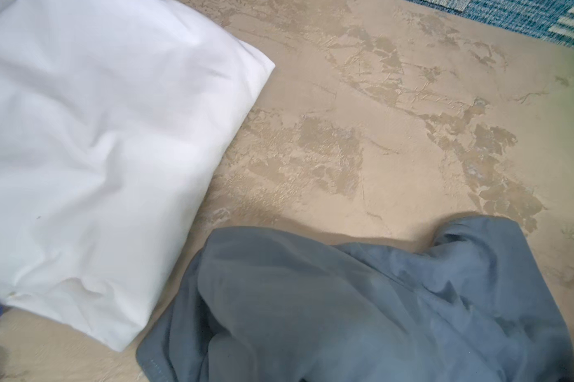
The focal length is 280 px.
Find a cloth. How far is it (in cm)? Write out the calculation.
Location: (428, 329)
Edge pixels: (137, 356), (571, 348)
Apparent size = sqrt((571 - 137)**2 + (356 - 348)**2) = 434 px
Physical size ~ 38.2 cm
Distance from the camera = focal length * physical size / apparent size = 280 * 38.2 / 434 = 24.6 cm
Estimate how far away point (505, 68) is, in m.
0.39
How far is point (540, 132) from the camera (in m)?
0.36
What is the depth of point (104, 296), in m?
0.19
